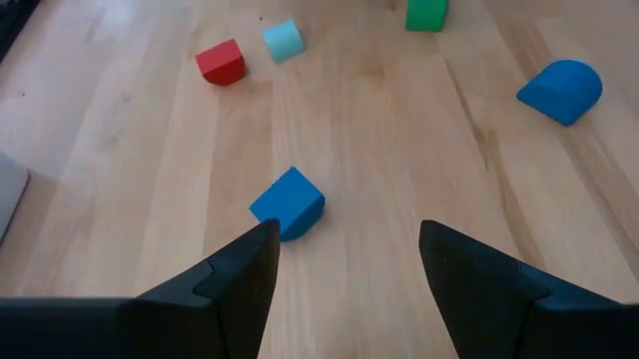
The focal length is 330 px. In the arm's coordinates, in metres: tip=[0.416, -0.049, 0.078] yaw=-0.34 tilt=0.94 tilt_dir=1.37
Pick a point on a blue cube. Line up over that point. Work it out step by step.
Blue cube: pixel (288, 202)
Spot straight below the gripper: (368, 297)
Error right in the image ≈ -0.042 m
Error up in the image ≈ 0.051 m
Image right, in the arm's axes = (cos(yaw), sin(yaw)) = (cos(-0.34), sin(-0.34)) = (0.943, -0.333)
Image up, in the arm's axes = (-sin(yaw), cos(yaw)) = (0.333, 0.943)
Move = error right × image right + error up × image up = -0.042 × (0.943, -0.333) + 0.051 × (0.333, 0.943) = (-0.023, 0.062) m
Goal = tip + move = (0.416, -0.049) + (-0.023, 0.062) = (0.393, 0.013) m
Distance to move = √((-0.023)² + 0.062²) = 0.066 m
Lined up before moving (within 0.02 m)? 0.066 ≥ 0.02, so no
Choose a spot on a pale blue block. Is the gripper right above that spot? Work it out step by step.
Pale blue block: pixel (283, 40)
Spot straight below the gripper: (368, 297)
Error right in the image ≈ -0.056 m
Error up in the image ≈ 0.213 m
Image right, in the arm's axes = (cos(yaw), sin(yaw)) = (cos(-0.34), sin(-0.34)) = (0.943, -0.333)
Image up, in the arm's axes = (-sin(yaw), cos(yaw)) = (0.333, 0.943)
Move = error right × image right + error up × image up = -0.056 × (0.943, -0.333) + 0.213 × (0.333, 0.943) = (0.018, 0.220) m
Goal = tip + move = (0.416, -0.049) + (0.018, 0.220) = (0.434, 0.171) m
Distance to move = √(0.018² + 0.220²) = 0.221 m
Lined up (within 0.02 m)? 0.221 ≥ 0.02, so no
